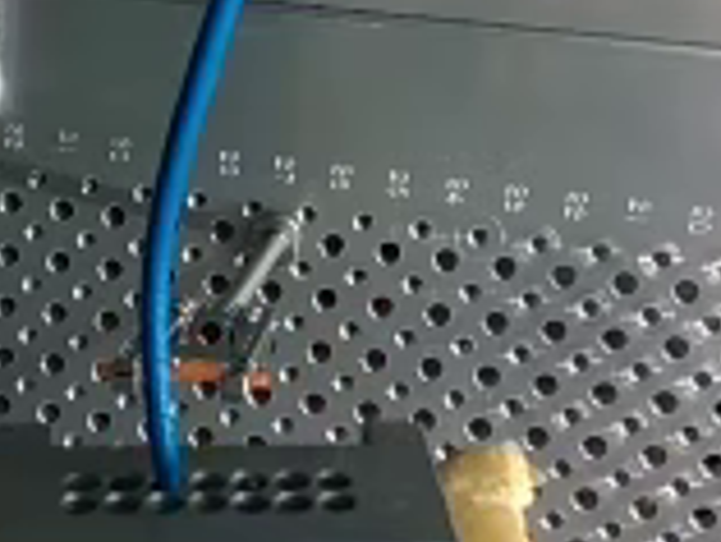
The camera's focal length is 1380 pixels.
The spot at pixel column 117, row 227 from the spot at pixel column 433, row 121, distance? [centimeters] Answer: Approximately 12.0 centimetres
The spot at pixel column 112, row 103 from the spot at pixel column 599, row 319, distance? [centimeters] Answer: Approximately 18.6 centimetres
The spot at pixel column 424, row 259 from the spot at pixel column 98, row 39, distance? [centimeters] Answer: Approximately 13.8 centimetres
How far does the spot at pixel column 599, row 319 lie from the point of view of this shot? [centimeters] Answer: Approximately 48.9 centimetres
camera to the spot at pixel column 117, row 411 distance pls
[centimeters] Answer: Approximately 51.1 centimetres
